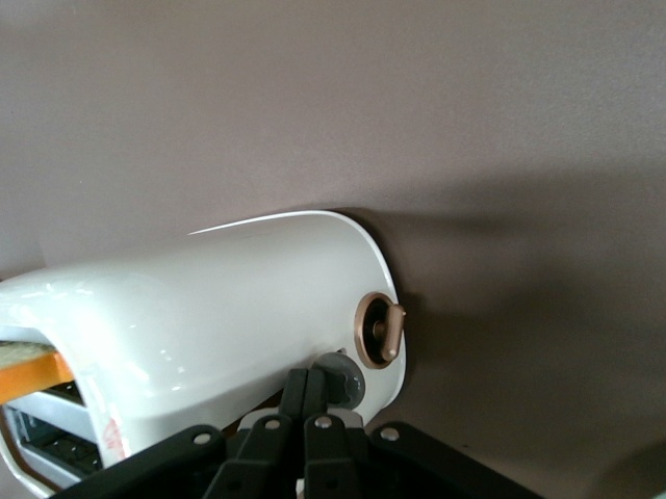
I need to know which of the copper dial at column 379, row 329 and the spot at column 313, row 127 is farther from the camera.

That's the spot at column 313, row 127.

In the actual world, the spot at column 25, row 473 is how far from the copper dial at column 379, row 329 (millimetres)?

Around 226 mm.

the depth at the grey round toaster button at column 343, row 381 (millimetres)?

Approximately 156 mm.

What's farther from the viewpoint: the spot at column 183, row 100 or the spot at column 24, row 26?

The spot at column 24, row 26.

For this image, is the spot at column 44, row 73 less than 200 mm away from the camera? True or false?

false

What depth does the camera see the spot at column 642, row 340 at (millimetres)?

About 183 mm from the camera.

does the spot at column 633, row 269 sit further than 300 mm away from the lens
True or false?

false

